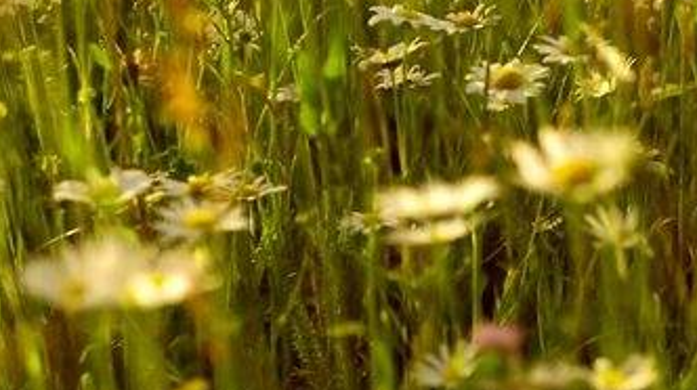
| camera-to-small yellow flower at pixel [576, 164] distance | 36.2 inches |
